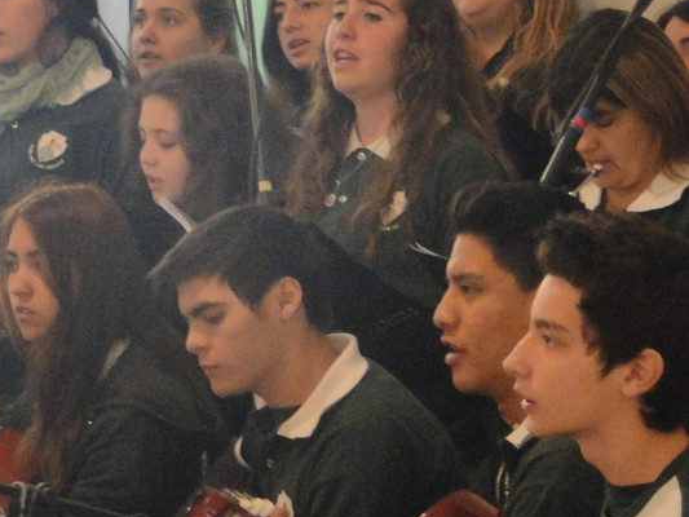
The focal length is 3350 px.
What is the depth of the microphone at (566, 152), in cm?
455.4
